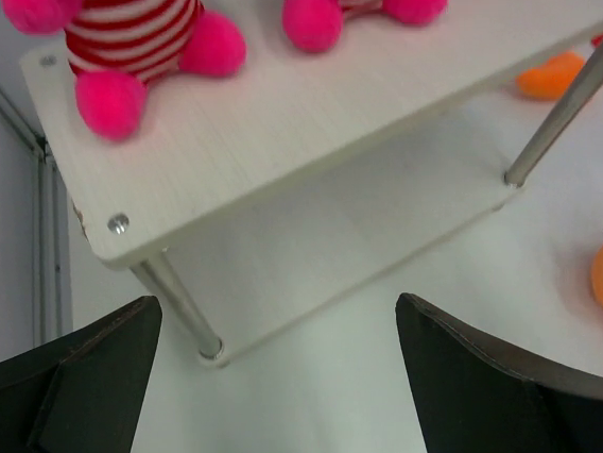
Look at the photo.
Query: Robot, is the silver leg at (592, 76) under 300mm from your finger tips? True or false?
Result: false
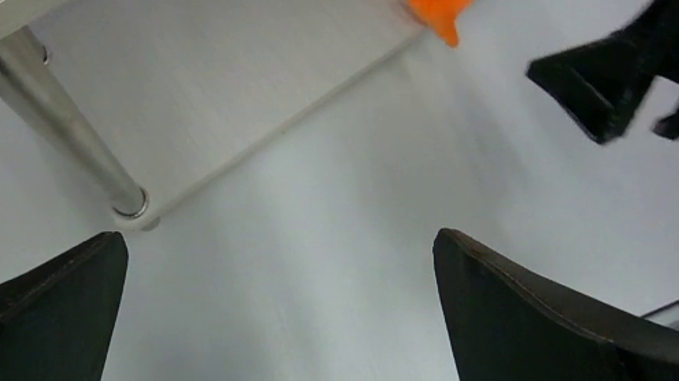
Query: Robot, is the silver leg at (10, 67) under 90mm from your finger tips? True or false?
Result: false
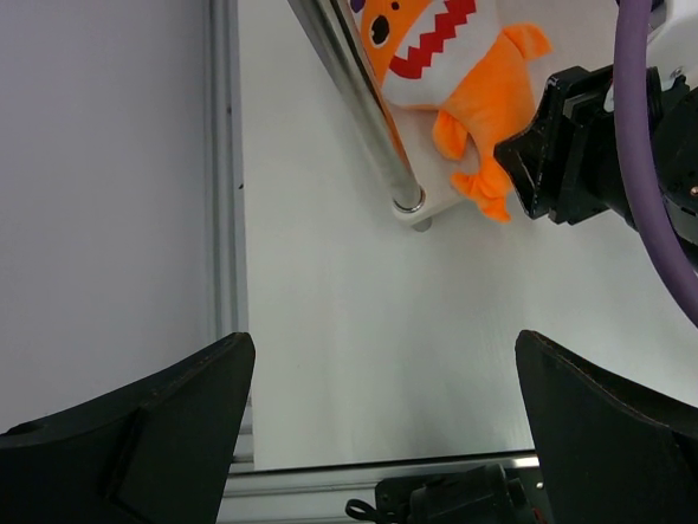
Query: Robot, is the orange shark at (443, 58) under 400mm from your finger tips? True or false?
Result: true
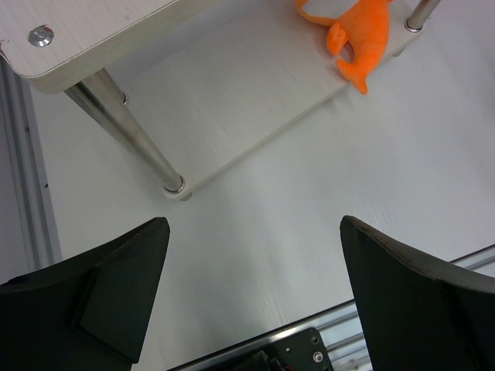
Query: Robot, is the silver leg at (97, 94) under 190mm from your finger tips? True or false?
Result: true
